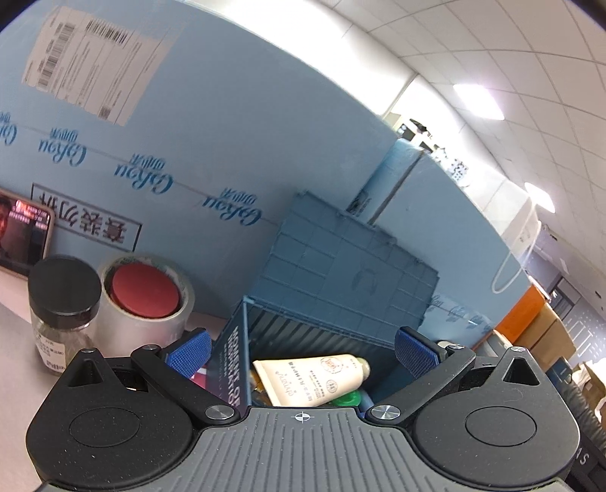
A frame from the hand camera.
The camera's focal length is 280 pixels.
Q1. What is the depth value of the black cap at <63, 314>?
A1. 12 centimetres

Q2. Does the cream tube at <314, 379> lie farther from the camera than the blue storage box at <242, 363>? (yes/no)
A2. Yes

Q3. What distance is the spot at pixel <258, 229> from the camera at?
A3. 26 centimetres

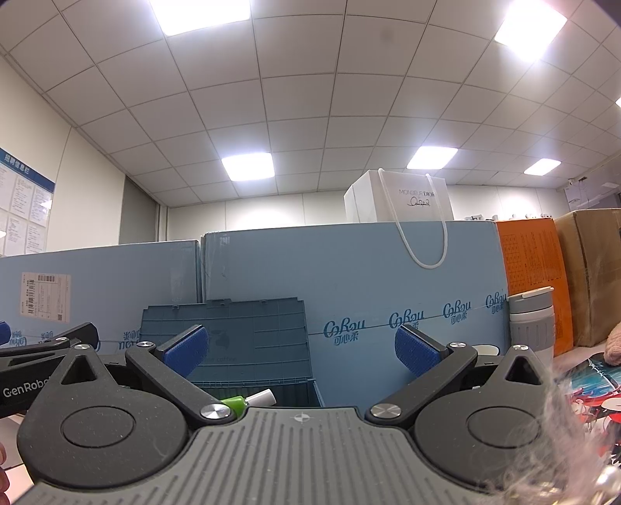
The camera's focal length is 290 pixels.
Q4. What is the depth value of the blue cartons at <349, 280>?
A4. 36 centimetres

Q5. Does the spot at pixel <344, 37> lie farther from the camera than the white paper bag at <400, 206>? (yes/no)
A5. Yes

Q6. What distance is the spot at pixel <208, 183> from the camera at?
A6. 367 centimetres

